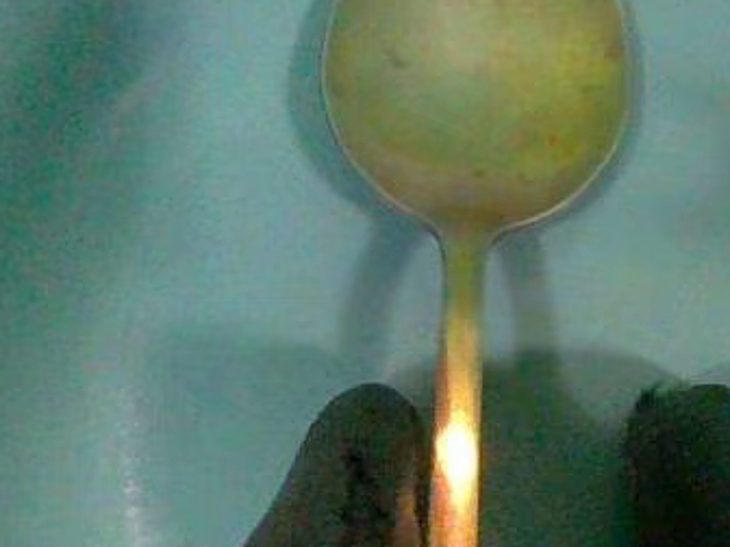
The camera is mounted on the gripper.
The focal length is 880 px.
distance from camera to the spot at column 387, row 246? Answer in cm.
11.2 cm
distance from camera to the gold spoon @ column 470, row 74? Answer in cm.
10.1 cm
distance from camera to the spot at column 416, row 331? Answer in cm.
11.0 cm
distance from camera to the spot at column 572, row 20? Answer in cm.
10.3 cm
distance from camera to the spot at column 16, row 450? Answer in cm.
10.1 cm
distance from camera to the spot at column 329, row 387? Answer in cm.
10.9 cm
